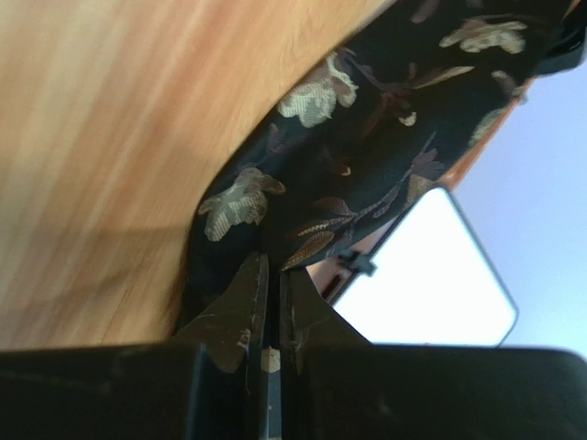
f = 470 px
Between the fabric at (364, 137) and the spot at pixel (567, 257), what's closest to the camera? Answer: fabric at (364, 137)
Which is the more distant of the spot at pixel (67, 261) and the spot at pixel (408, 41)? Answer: spot at pixel (408, 41)
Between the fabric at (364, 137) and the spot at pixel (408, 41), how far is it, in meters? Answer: 0.040
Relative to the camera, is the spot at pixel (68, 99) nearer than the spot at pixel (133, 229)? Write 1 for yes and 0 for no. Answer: 1
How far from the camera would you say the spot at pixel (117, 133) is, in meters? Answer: 0.092
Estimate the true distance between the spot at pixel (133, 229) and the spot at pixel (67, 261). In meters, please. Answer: 0.019
